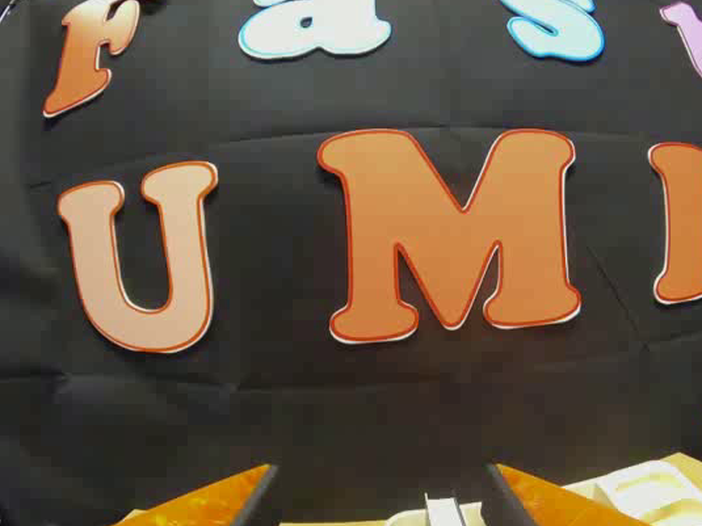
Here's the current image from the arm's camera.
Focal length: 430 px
Find the depth of the spot at pixel [417, 57]. I need it in cm. A rough figure will do. Leave out the unit.
60
What distance is the spot at pixel [197, 282] from the camera at (cm)? A rough figure will do. Leave out the unit.
60
From the spot at pixel [417, 57], how far is the spot at pixel [148, 57] (cm)? A rough figure will do. Leave out the unit.
48
